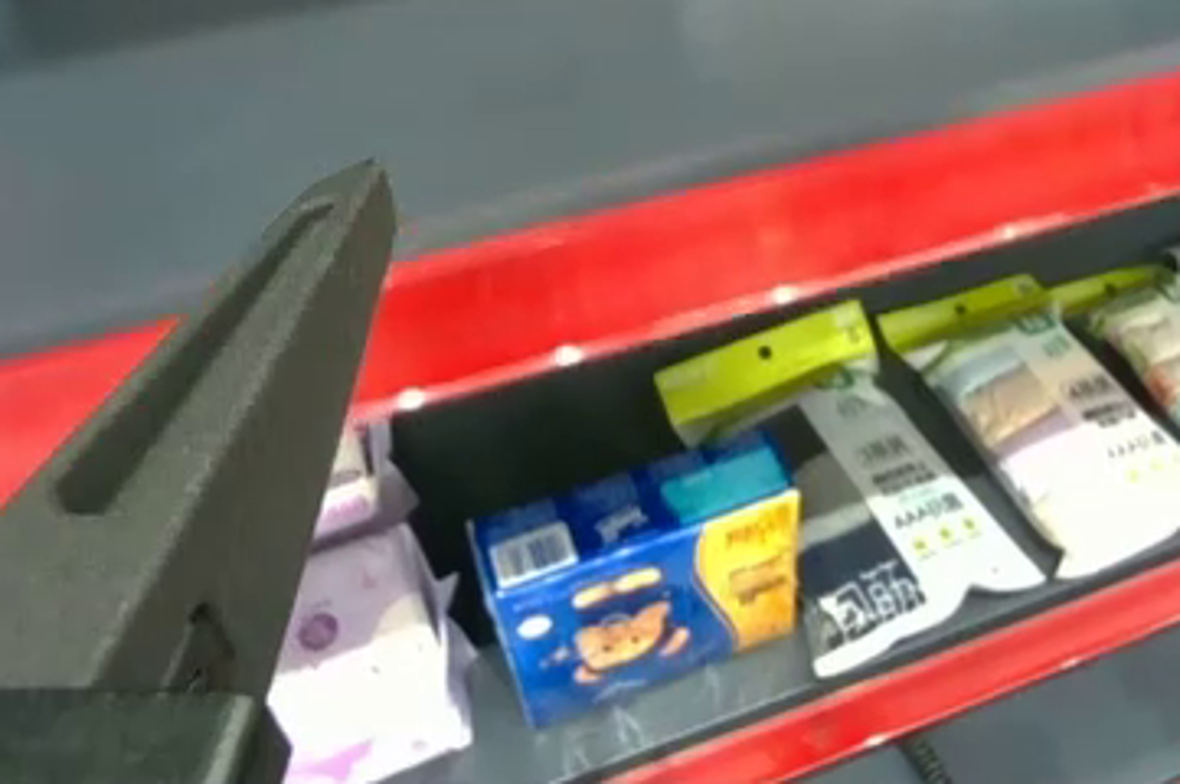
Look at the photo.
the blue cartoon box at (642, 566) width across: 15.8 centimetres
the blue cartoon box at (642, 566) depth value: 53.1 centimetres
